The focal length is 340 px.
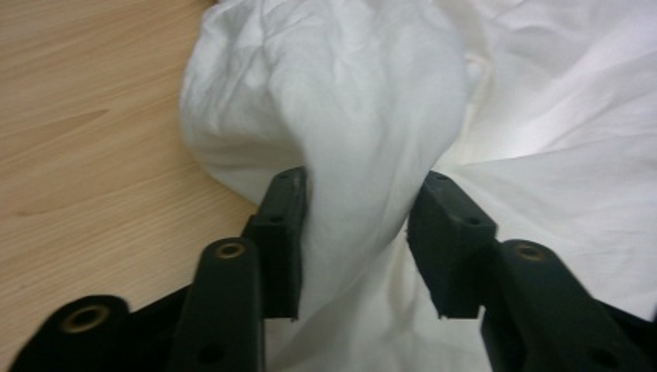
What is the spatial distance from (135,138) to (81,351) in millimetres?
172

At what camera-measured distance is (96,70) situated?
0.746 feet

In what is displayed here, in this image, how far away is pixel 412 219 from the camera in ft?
0.35

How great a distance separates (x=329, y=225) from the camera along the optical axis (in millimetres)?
97

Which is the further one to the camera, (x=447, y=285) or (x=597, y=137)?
(x=597, y=137)

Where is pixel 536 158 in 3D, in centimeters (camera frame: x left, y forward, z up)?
(-12.5, 19.8, 1.6)

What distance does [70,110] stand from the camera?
8.15 inches

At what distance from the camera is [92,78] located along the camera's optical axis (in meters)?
0.22

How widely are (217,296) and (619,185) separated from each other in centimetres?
23.0

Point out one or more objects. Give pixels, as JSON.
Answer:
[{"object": "white cloth", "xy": [357, 155]}]

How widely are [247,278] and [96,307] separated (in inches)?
1.08

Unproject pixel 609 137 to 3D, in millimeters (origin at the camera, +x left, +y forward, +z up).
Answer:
(-178, 209, 30)

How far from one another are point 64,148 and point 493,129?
10.14 inches

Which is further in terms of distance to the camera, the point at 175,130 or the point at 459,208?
the point at 175,130

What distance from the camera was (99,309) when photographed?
2.38 inches

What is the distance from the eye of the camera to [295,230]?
0.261ft

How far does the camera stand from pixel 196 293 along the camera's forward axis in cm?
6.0
